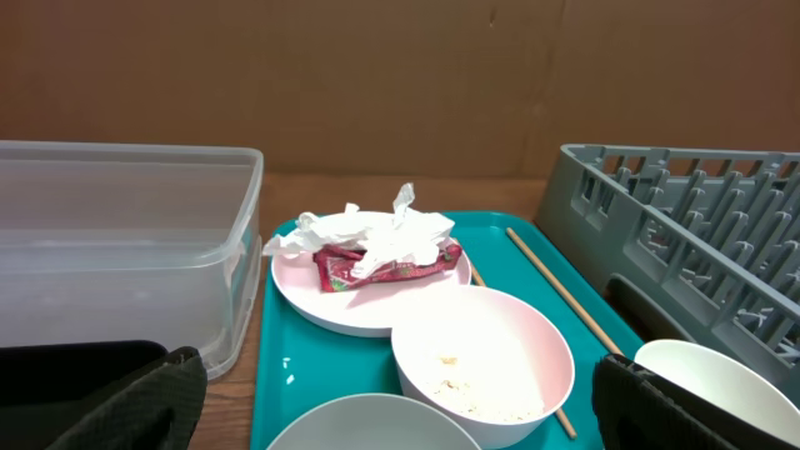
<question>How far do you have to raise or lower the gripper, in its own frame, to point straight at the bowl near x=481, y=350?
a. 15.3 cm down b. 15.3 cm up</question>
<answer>a</answer>
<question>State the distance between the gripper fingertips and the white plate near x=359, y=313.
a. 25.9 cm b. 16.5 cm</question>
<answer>a</answer>
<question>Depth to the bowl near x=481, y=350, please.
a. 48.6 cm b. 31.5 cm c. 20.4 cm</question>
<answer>b</answer>
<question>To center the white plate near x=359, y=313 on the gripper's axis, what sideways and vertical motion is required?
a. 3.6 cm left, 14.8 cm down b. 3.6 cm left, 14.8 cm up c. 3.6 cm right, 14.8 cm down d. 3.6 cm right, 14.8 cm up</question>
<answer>a</answer>
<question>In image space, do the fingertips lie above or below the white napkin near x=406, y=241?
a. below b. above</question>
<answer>a</answer>
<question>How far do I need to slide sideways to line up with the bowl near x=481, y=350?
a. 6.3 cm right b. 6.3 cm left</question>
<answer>a</answer>
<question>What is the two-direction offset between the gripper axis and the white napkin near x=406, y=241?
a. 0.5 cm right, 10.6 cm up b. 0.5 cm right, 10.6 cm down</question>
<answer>b</answer>
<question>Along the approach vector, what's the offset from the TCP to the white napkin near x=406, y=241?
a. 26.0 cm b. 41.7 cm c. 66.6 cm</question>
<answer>a</answer>
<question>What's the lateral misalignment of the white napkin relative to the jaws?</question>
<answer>0.5 cm right</answer>
